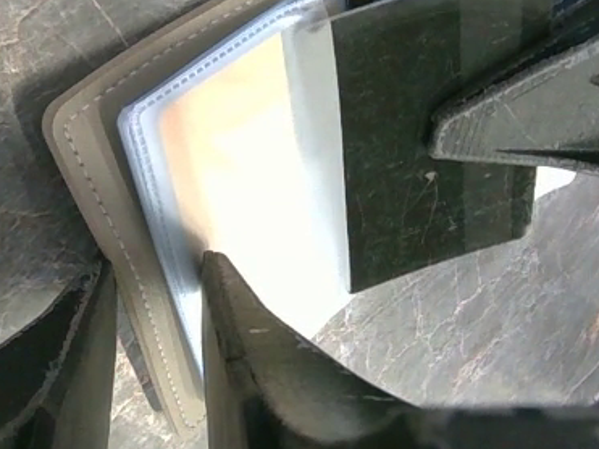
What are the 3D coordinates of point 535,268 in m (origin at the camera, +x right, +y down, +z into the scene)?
(0.090, 0.017, 0.297)

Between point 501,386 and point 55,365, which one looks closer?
point 55,365

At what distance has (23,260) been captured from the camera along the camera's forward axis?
132 mm

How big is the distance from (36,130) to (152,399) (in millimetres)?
84

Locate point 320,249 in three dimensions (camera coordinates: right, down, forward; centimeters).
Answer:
(0.5, 0.6, 18.7)

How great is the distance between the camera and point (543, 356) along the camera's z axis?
34.7 cm

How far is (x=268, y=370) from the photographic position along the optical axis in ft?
0.285

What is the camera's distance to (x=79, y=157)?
0.427 ft

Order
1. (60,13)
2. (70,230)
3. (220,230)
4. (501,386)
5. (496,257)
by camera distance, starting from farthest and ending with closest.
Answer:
(501,386), (496,257), (220,230), (70,230), (60,13)

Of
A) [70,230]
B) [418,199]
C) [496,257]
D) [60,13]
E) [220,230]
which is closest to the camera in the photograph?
[60,13]

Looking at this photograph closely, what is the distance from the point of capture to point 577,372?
0.388 meters

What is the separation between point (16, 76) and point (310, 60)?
0.212 feet

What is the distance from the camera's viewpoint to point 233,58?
0.142 meters

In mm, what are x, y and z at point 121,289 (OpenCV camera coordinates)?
(-40, 15, 153)

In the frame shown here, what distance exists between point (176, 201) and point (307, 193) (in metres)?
0.037

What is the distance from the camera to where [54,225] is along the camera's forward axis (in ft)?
0.438

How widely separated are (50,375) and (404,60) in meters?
0.109

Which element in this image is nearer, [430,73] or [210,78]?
[210,78]

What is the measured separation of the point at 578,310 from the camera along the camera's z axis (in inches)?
13.80

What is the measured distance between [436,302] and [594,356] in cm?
17.8

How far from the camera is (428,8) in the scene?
154mm

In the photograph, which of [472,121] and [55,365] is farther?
[472,121]

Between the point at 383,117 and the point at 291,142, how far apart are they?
0.022m
